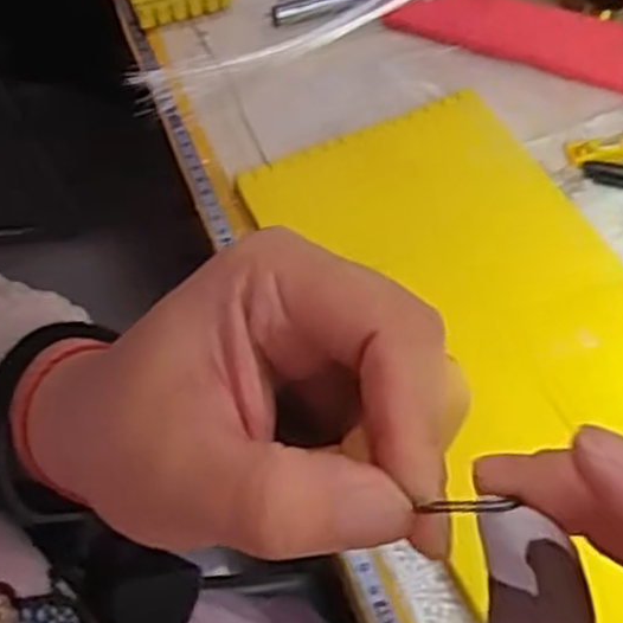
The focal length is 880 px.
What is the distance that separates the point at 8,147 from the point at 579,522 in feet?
4.48

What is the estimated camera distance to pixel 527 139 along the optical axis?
0.52m

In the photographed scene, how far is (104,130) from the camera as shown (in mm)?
1381

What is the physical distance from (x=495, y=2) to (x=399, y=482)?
45.9cm

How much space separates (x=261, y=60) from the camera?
557 mm

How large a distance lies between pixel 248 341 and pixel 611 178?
369 mm

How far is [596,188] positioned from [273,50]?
224 millimetres

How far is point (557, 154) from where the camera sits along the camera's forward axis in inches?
20.18

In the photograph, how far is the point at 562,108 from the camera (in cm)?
53.0

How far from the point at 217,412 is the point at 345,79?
402mm

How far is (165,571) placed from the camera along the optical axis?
0.988 ft

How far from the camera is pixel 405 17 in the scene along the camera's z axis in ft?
1.84

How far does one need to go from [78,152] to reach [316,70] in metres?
0.94

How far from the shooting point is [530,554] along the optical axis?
0.542 feet

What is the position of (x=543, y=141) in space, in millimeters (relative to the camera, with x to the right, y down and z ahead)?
(139, -102, 516)

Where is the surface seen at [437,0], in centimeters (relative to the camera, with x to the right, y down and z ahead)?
(8.4, -20.7, 56.0)

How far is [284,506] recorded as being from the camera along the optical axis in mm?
175

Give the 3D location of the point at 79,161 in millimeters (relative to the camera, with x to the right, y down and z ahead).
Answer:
(-380, -248, 1416)
